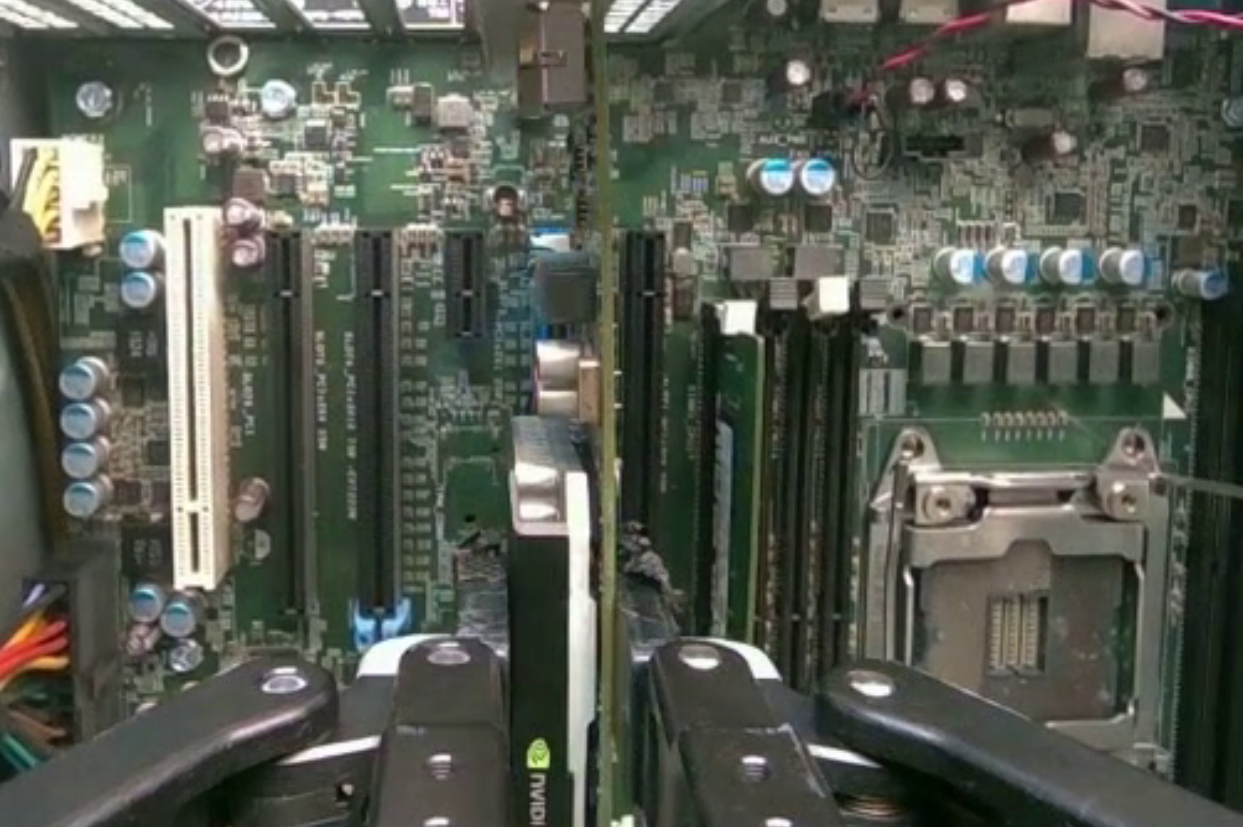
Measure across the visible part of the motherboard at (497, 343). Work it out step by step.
Actual span ≈ 27.3 cm
Edge pixels: (64, 317), (1196, 387)
Span in pixels = √((1196 - 64)² + (387 - 317)²) = 1134 px
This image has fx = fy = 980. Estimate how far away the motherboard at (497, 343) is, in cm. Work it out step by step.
Depth = focal length · actual span / span in pixels = 980 · 27.3 / 1134 = 23.6 cm
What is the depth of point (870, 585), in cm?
23.5
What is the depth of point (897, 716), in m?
0.092
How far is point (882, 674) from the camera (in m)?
0.100
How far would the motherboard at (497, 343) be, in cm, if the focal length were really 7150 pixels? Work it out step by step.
Depth = focal length · actual span / span in pixels = 7150 · 27.3 / 1134 = 172.1 cm
